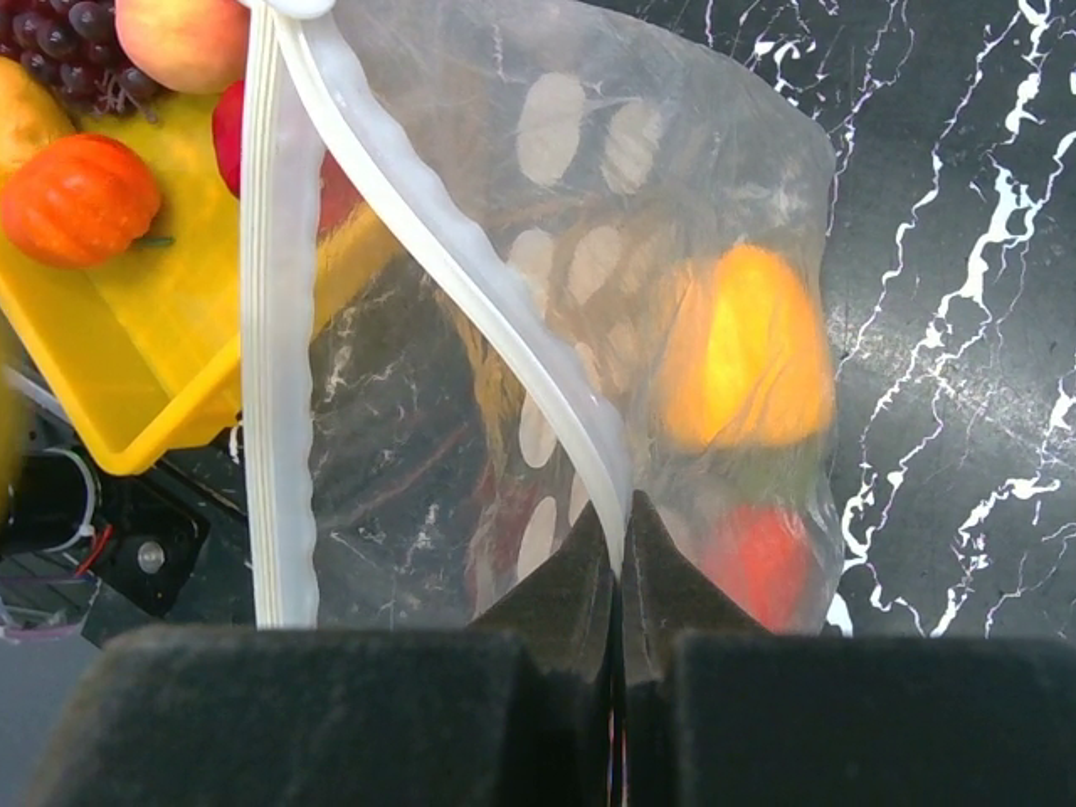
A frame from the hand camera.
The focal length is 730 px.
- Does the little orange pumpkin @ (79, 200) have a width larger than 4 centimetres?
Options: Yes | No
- Yes
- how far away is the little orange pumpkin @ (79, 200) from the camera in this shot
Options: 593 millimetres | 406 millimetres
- 406 millimetres
